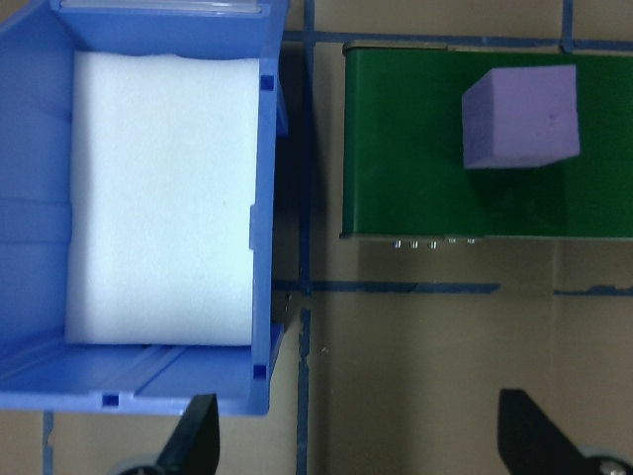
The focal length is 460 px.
What depth would a depth sensor at the camera report for the spot at pixel column 140, row 237? [inches] Leave out the unit. -> 15.6
How far away does the spot at pixel column 586, row 193 sit from the point where this was shot? [inches] Leave out the unit. -> 14.3
Which one is less deep in the scene, the spot at pixel column 494, row 289 or the spot at pixel column 416, row 228? -> spot at pixel column 416, row 228
What's the distance from my viewpoint to the spot at pixel column 525, row 46? [inches] Leave out the unit. -> 17.0
Work out how far the spot at pixel column 298, row 22 is from the camera's viewpoint. [inches] Leave out the unit. -> 17.0
For the log: distance between the spot at pixel column 525, row 46 and the spot at pixel column 494, row 289? [inches] Leave out the unit. -> 9.1
How far away does the spot at pixel column 381, row 456 sit from the point where this was shot? [inches] Leave out the unit. -> 17.1
Estimate the true distance between the spot at pixel column 298, row 22 and the spot at pixel column 586, row 193. [inches] Leave out the unit. -> 11.6
